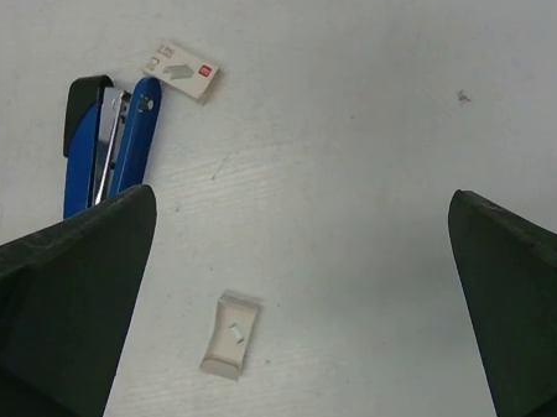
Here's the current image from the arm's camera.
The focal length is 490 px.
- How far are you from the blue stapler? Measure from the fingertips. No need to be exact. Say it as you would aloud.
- Twenty-six centimetres
